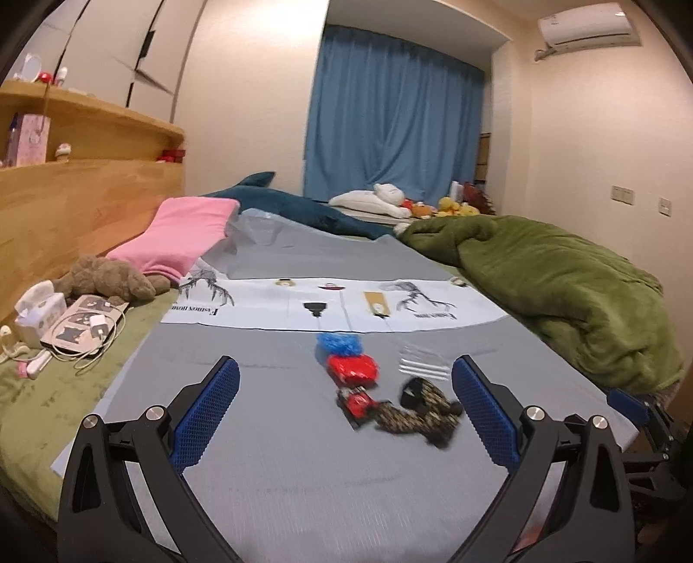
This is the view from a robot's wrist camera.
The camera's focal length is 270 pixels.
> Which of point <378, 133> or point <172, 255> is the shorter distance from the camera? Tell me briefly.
In the depth comparison of point <378, 133> and point <172, 255>, the closer one is point <172, 255>.
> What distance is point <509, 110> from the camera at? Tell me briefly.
The estimated depth of point <509, 110> from the camera is 1420 mm.
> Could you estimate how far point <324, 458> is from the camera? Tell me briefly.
Along the camera's viewing axis, point <324, 458> is 263 mm out.
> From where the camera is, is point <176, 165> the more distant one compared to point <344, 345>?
Yep
